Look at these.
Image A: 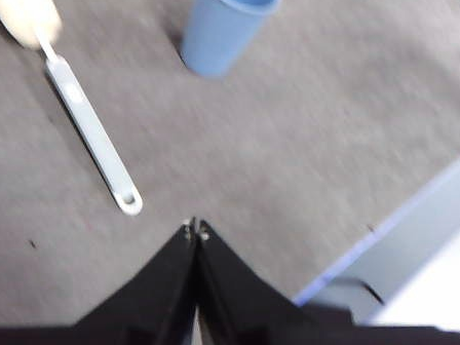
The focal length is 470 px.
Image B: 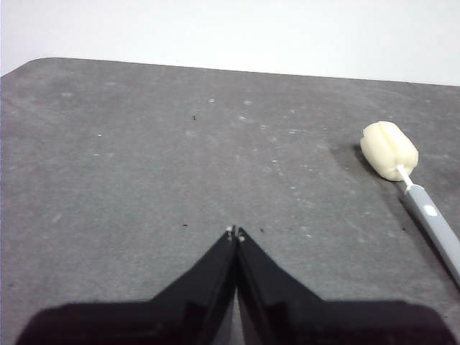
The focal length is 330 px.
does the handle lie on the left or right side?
right
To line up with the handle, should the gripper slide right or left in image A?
left
